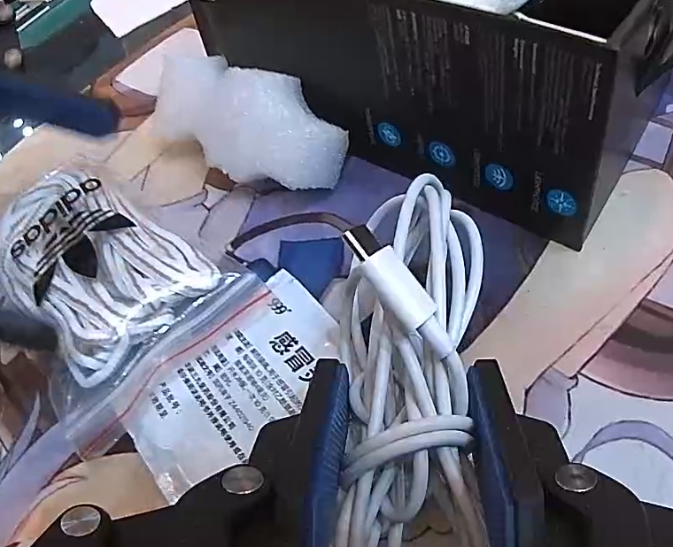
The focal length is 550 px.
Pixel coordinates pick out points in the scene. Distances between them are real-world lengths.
Prompt: Distance between pixel (x=251, y=9) and pixel (x=447, y=411) please
Use a full sentence.
Response: Between pixel (x=251, y=9) and pixel (x=447, y=411), the distance is 154 mm.

Prompt: What's the distance between pixel (x=379, y=94) and pixel (x=486, y=312)? Use a full sentence.
Response: The straight-line distance between pixel (x=379, y=94) and pixel (x=486, y=312) is 77 mm.

Prompt: how far is it pixel (x=255, y=23) to pixel (x=62, y=479)
Use a full sentence.
Response: A straight line from pixel (x=255, y=23) to pixel (x=62, y=479) would be 169 mm long.

